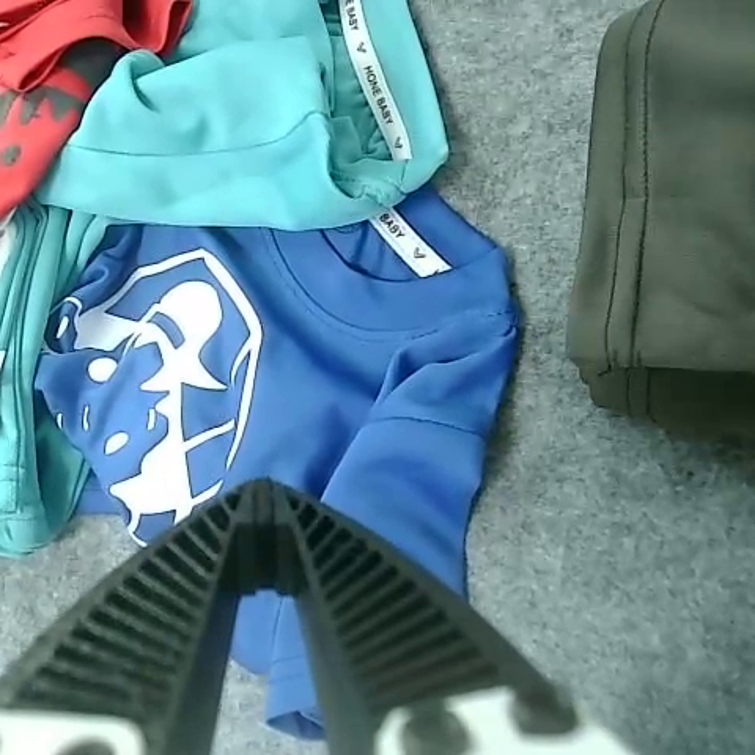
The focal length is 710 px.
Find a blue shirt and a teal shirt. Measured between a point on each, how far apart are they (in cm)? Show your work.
Blue shirt: at (217, 357), depth ~ 28.3 cm
Teal shirt: at (257, 129), depth ~ 26.7 cm
Difference across the image ~ 8.7 cm
Depth difference = 28.3 - 26.7 = 1.6 cm
Total distance = sqrt(difference across the image**2 + depth difference**2) = sqrt(8.7**2 + 1.6**2) = 8.8 cm
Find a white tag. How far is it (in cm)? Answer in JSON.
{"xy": [368, 69], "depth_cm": 29.2}
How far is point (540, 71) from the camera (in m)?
0.273
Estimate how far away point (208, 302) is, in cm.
29.6
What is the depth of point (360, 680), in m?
0.084
